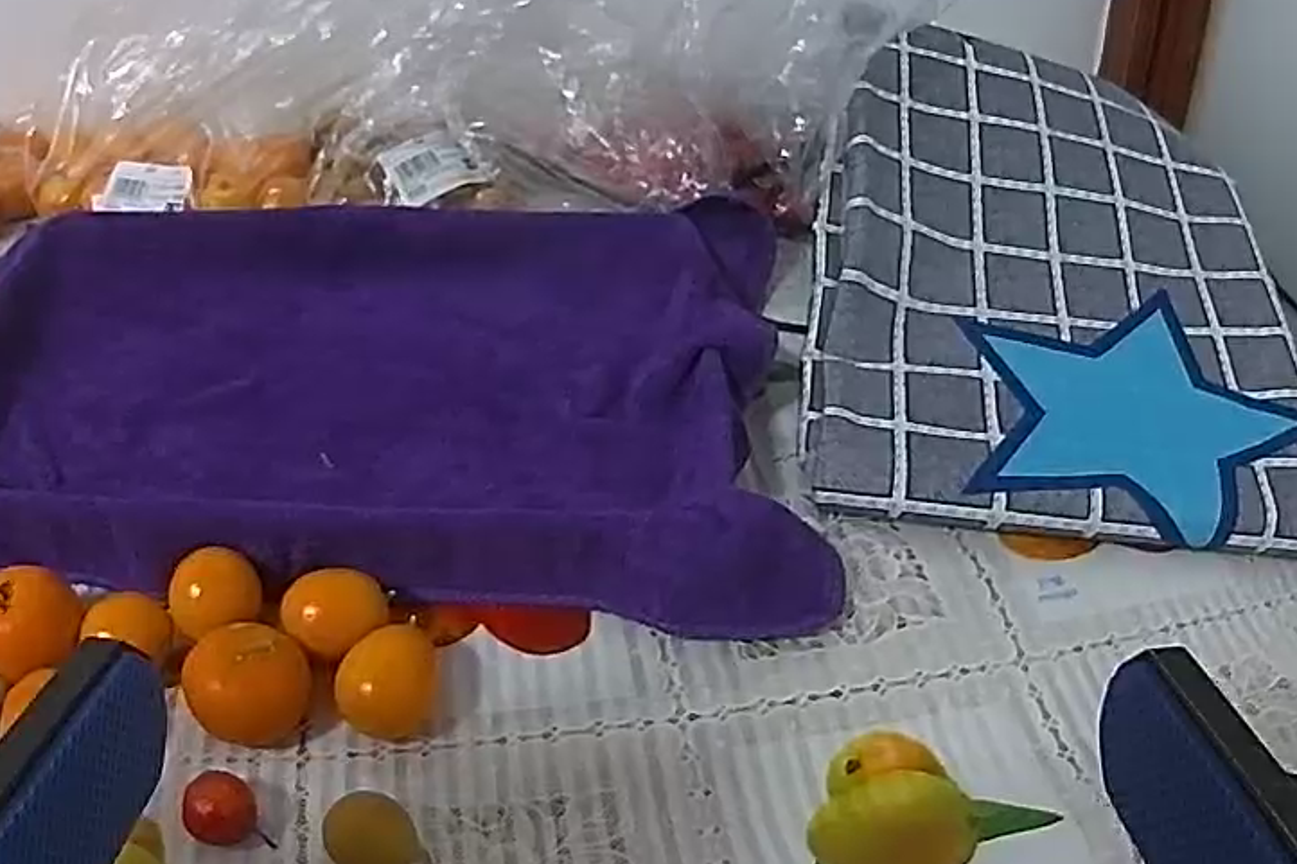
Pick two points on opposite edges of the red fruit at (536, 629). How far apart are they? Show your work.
Real size ≈ 3.7 cm
Opposite edges: (481, 626), (588, 633)
Size in pixels = √((588 − 481)² + (633 − 626)²) = 107 px
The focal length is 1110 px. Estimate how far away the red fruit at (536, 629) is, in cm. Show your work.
Distance = focal length × real size ÷ size in pixels = 1110 × 3.7 ÷ 107 = 38.4 cm
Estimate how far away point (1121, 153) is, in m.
0.55
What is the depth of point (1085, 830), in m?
0.30
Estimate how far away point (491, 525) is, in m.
0.36
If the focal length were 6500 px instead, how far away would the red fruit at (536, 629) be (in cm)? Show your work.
Distance = focal length × real size ÷ size in pixels = 6500 × 3.7 ÷ 107 = 224.8 cm
